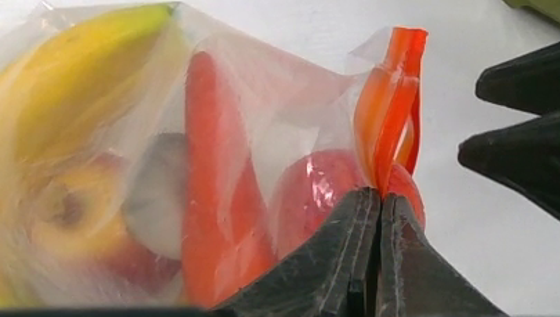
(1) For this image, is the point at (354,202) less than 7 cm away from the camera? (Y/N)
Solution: N
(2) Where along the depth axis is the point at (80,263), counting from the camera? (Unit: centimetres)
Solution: 30.9 cm from the camera.
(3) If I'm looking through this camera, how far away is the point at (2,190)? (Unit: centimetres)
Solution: About 31.9 cm from the camera.
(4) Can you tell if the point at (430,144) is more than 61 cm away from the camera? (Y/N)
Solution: N
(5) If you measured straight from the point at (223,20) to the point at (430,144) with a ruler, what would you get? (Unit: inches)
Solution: About 7.1 in.
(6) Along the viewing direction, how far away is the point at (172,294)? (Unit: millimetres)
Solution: That's 311 mm.
